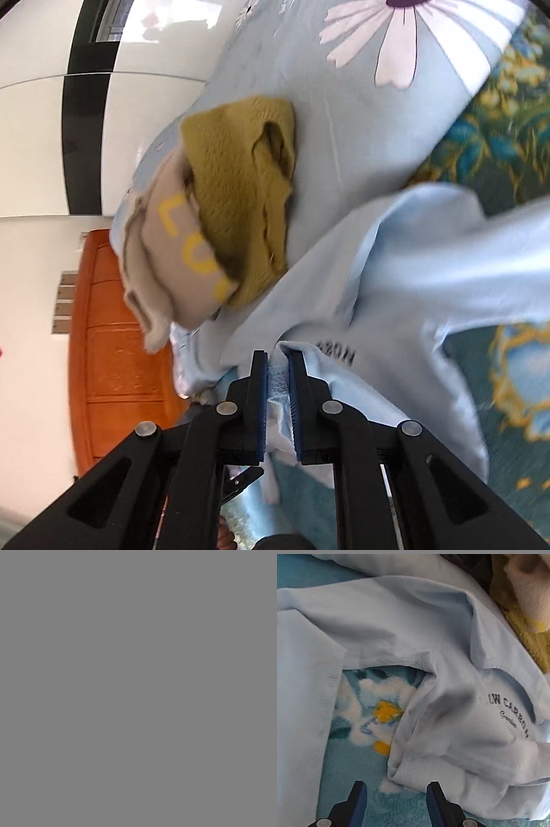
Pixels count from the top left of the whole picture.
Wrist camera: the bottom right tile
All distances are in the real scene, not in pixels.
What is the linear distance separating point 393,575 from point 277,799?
0.24 meters

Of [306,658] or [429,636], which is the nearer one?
[306,658]

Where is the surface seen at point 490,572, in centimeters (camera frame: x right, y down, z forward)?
(11.6, -18.1, 24.3)

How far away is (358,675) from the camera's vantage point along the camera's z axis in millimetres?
172

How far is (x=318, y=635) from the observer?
0.15 meters

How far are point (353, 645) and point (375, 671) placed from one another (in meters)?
0.03

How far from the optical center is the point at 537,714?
0.935ft

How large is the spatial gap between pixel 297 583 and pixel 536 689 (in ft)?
1.17

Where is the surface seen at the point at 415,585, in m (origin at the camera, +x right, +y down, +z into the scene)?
(0.005, -0.120, 0.202)

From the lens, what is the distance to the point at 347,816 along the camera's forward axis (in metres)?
0.07

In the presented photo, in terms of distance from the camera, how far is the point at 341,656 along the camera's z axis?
0.533 ft

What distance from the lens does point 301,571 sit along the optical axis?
0.16 metres

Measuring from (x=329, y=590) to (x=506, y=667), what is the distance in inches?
9.22

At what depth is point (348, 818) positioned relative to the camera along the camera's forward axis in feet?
0.23

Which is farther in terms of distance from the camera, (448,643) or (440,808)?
(448,643)

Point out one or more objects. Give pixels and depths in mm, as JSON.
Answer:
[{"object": "light blue T-shirt", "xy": [423, 662], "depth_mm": 197}, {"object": "bunched hem", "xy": [400, 775], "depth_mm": 162}]

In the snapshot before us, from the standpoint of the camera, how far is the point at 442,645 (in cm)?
21.9

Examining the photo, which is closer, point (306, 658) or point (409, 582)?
point (306, 658)
